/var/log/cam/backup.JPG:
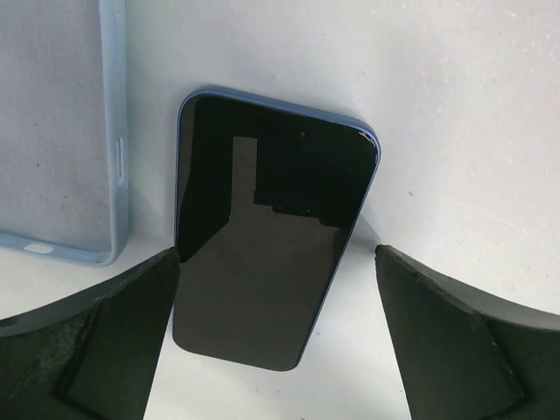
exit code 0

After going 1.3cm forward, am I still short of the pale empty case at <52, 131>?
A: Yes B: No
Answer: A
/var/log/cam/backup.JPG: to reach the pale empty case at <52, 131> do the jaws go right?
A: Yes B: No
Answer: B
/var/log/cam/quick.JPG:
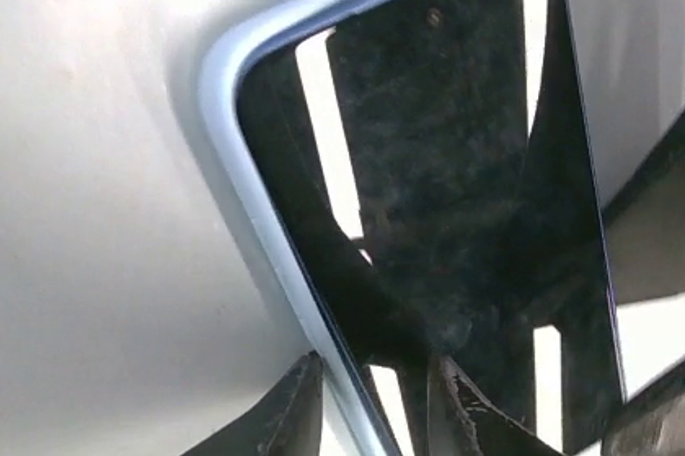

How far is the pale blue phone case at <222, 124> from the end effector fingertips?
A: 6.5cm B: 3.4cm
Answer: A
